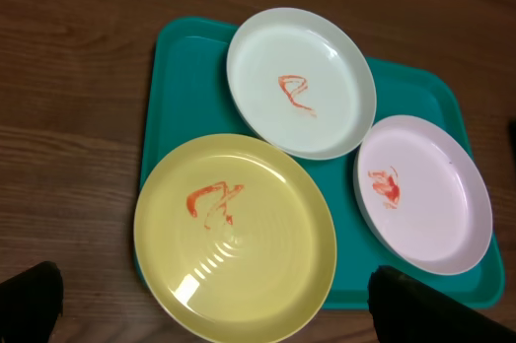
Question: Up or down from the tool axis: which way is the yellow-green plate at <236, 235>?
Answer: down

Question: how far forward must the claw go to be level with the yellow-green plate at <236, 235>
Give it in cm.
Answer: approximately 16.5 centimetres

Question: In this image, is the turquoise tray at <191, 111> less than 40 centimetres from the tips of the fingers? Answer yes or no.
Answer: yes

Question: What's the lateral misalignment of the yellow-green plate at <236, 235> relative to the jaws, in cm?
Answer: right: 1.9 centimetres

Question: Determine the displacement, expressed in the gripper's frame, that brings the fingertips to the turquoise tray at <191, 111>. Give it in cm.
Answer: left: 2.5 centimetres; down: 2.4 centimetres; forward: 25.6 centimetres

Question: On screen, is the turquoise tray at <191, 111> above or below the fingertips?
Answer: above

